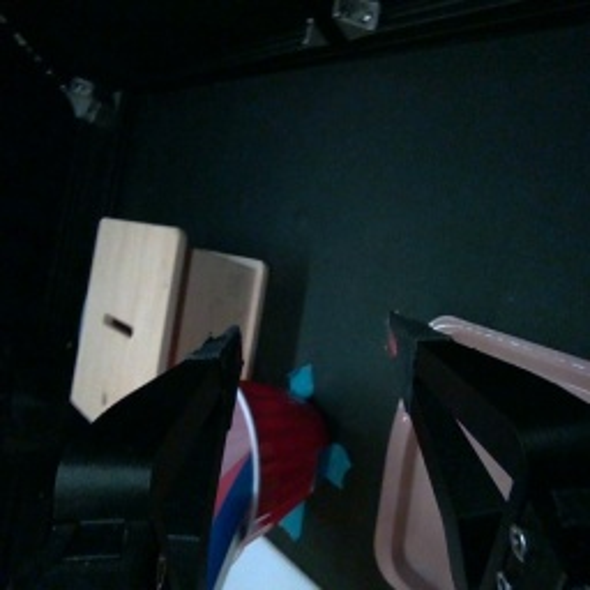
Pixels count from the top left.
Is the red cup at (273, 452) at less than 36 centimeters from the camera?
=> yep
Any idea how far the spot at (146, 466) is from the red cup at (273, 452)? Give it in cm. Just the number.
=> 17.1
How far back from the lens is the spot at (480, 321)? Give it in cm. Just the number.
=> 24.6
